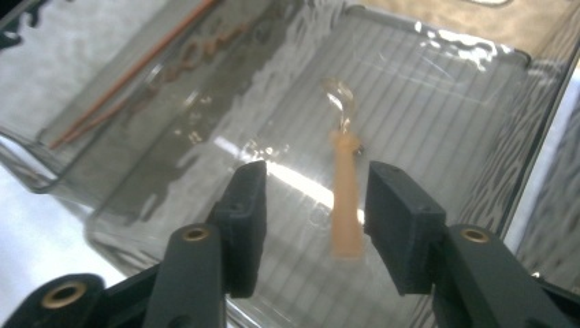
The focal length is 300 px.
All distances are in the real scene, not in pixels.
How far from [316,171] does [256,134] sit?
5.6 centimetres

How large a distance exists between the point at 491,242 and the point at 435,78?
0.19 metres

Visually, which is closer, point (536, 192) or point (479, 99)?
point (536, 192)

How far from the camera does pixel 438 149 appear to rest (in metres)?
0.20

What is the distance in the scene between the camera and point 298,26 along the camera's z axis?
9.41 inches

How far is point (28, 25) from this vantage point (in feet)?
0.76

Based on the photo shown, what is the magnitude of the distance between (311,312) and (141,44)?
0.951 ft

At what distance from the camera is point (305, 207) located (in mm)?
201

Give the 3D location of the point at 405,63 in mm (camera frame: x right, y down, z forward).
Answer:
(91, -79, 233)

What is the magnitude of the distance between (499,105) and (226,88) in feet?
0.62

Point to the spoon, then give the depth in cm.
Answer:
[345, 198], 19.3 cm

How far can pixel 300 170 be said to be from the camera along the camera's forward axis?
21.3cm

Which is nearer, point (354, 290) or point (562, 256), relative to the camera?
point (562, 256)

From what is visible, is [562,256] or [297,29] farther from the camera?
[297,29]

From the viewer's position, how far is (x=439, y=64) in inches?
8.95

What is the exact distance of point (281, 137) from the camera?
0.23 m

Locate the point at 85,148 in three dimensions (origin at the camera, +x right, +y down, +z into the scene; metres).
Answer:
(-0.110, -0.008, 0.159)

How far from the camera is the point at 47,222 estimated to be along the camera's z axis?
23.4 centimetres
